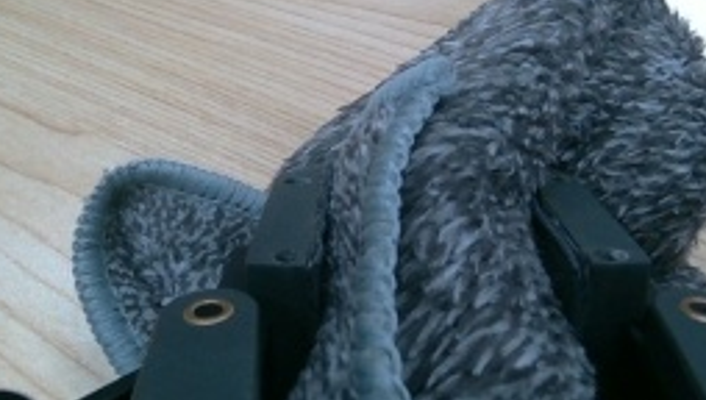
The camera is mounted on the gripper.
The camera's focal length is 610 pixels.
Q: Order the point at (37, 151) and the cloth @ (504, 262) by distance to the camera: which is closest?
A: the cloth @ (504, 262)
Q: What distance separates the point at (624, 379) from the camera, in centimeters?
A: 7.2 centimeters
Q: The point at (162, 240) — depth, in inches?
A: 4.4 inches
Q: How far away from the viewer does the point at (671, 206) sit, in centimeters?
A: 9.4 centimeters
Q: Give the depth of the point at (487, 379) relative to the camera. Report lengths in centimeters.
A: 6.6 centimeters
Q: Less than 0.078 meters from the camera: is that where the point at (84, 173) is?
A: no
